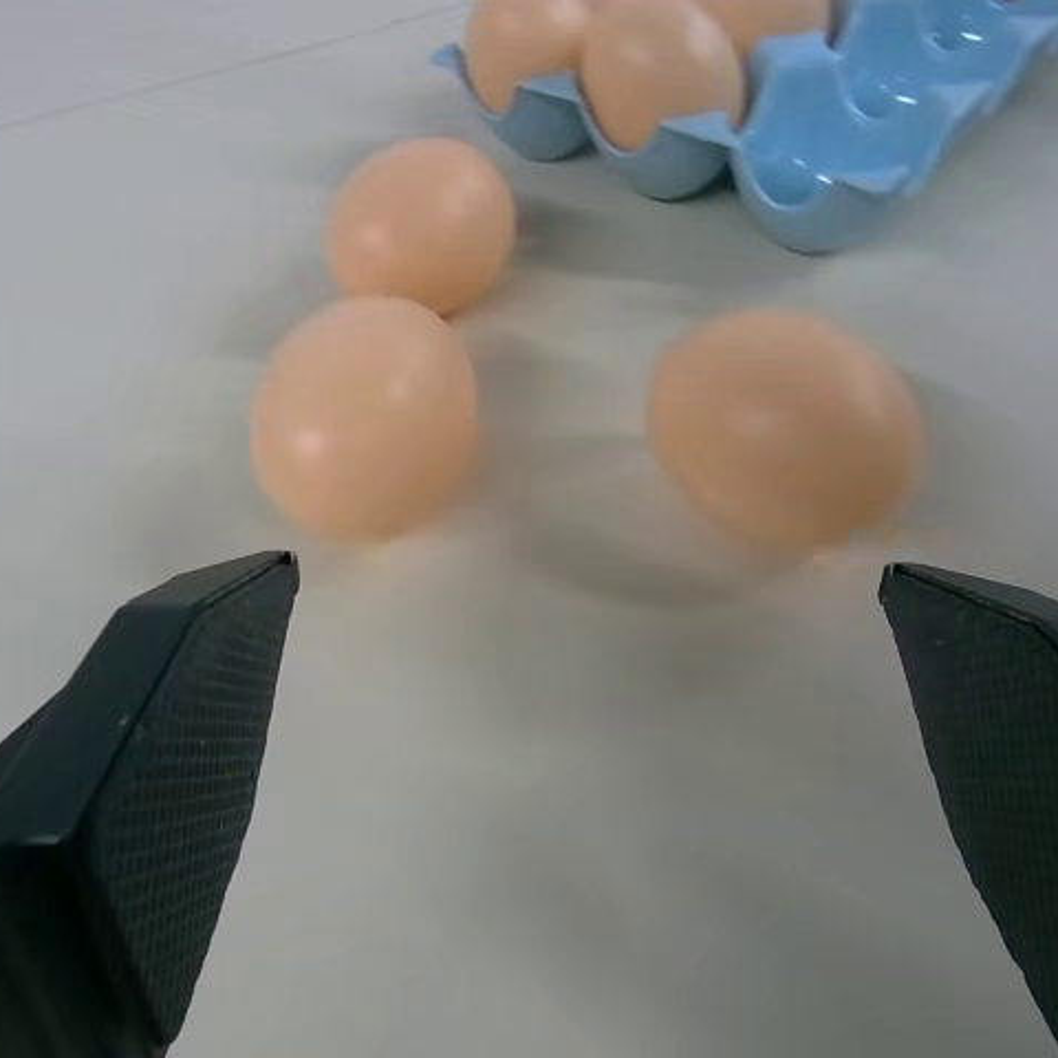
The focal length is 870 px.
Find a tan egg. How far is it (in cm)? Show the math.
Location: (366, 397)
Endpoints: (364, 298), (364, 538)
Span in the image = 538 - 298 = 240 px
Real span ≈ 4.6 cm
Depth = focal length × real span / span in the image = 870 × 4.6 / 240 = 16.7 cm
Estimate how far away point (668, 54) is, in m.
0.214
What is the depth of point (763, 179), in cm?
21.1
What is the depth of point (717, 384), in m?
0.156
